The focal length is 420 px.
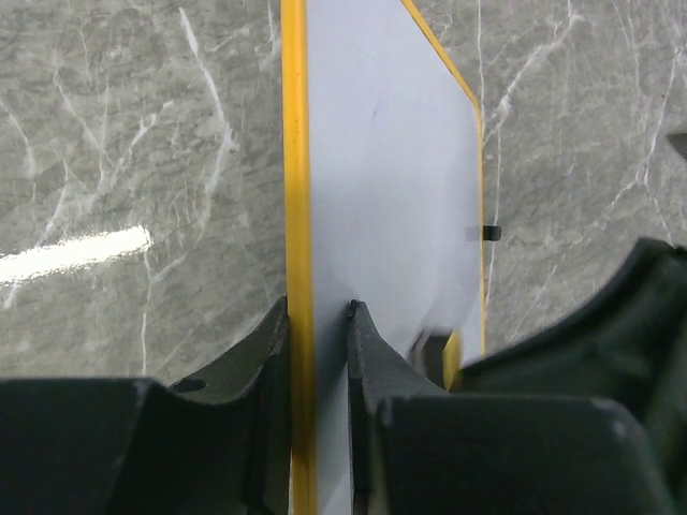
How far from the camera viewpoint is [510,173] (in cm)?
40.2

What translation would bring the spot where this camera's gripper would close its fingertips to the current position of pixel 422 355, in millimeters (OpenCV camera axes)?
(47, 31, 63)

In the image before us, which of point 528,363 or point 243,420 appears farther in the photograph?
point 528,363

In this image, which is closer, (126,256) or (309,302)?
(309,302)

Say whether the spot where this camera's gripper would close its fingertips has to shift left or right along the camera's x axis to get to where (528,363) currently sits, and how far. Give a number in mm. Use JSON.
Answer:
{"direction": "right", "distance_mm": 87}

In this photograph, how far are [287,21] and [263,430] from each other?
0.377 feet

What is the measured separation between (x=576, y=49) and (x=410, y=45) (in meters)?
0.322

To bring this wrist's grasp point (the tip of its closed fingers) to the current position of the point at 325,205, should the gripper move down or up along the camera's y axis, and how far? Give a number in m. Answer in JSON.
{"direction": "up", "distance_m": 0.035}

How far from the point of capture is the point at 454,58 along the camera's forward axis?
0.377 meters

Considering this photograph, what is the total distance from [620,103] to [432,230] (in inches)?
14.53

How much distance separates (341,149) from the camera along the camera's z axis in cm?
14.6

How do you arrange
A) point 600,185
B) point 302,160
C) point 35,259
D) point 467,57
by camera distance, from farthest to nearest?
point 600,185 > point 467,57 > point 35,259 > point 302,160

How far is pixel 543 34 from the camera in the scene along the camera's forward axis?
0.417 meters

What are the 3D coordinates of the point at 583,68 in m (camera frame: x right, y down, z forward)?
(0.255, -0.203, 0.439)

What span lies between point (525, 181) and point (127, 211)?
1.154 feet

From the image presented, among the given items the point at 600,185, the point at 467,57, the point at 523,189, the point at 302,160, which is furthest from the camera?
the point at 600,185

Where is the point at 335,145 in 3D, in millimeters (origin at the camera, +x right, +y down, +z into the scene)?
(-2, -39, 142)

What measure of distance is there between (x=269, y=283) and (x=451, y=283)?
0.433 feet

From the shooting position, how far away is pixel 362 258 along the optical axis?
160mm

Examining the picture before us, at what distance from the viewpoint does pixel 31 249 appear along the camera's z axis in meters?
0.259

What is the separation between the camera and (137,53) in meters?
0.281

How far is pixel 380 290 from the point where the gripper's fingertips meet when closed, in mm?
35

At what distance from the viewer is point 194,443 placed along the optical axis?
47 millimetres

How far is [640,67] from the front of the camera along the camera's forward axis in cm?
47.3

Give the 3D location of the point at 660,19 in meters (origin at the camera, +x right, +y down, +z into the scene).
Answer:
(0.371, -0.280, 0.486)

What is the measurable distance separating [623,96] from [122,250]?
1.723ft
